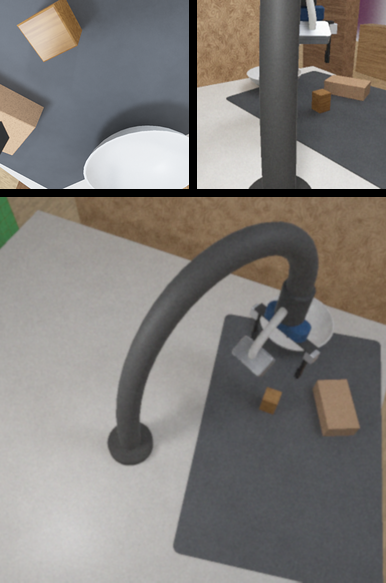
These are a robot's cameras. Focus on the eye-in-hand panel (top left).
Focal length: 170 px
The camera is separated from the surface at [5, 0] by 160 millimetres.
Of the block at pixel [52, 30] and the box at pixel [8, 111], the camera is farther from the box.
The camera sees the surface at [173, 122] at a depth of 242 millimetres.
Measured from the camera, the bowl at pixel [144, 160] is 287 millimetres away.
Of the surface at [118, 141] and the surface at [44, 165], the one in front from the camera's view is the surface at [118, 141].
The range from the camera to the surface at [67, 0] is 158 millimetres.
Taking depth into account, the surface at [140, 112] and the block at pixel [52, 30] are 157 millimetres apart.
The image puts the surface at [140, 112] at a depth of 232 millimetres.
